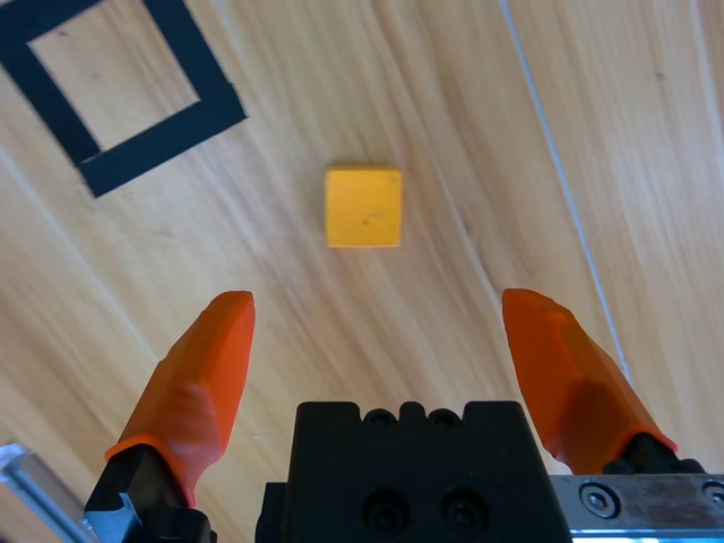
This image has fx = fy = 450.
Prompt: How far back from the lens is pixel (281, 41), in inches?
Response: 9.4 inches

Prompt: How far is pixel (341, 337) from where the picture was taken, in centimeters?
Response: 29.6 centimeters

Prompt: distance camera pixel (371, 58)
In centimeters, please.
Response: 24.5 centimeters

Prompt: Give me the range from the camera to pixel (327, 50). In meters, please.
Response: 0.242 meters

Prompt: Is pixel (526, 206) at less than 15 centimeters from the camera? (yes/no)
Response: No

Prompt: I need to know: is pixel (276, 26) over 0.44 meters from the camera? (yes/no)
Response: No

